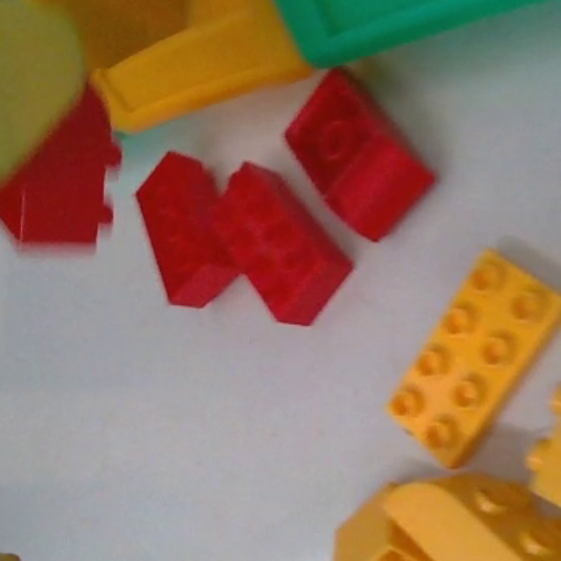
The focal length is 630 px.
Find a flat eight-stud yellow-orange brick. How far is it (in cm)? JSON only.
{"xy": [478, 355], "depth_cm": 18.9}
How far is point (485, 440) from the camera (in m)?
0.199
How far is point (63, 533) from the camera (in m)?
0.375
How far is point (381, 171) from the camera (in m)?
0.208
